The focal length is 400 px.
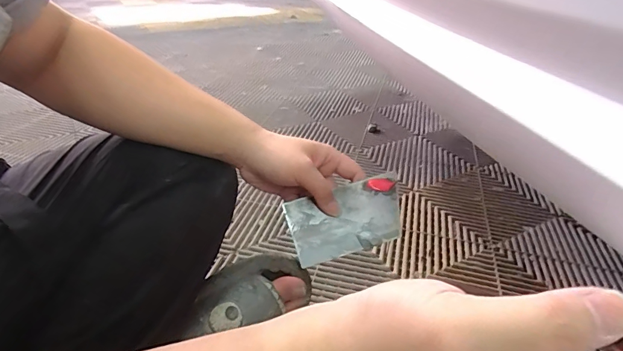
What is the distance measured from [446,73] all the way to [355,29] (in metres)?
0.26

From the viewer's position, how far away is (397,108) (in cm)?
127.7

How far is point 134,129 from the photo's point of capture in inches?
17.00

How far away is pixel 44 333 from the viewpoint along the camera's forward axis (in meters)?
0.36

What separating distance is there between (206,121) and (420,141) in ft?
2.61

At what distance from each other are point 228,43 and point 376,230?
1626 millimetres

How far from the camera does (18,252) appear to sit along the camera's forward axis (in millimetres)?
357

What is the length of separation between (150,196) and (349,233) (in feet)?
0.71

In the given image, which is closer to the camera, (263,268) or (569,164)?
(569,164)

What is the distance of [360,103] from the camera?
1321 millimetres

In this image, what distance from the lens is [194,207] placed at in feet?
1.47

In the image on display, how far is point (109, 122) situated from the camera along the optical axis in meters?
0.43

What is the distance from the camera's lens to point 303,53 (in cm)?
177.9

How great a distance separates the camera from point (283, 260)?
0.51m

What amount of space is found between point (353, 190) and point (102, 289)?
10.86 inches

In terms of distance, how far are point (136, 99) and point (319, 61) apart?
137.0cm

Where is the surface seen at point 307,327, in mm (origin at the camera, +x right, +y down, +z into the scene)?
(-2, 70, 185)

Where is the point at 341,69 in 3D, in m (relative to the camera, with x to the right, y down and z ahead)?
(0.120, -0.428, 1.622)

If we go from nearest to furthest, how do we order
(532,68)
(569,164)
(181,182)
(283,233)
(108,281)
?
(569,164)
(532,68)
(108,281)
(181,182)
(283,233)

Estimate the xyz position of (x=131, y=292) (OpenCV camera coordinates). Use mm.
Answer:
(-179, 116, 401)

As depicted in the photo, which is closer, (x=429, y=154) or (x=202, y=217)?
(x=202, y=217)

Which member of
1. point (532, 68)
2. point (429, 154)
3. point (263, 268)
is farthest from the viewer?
point (429, 154)

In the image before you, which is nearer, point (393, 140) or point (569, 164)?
point (569, 164)
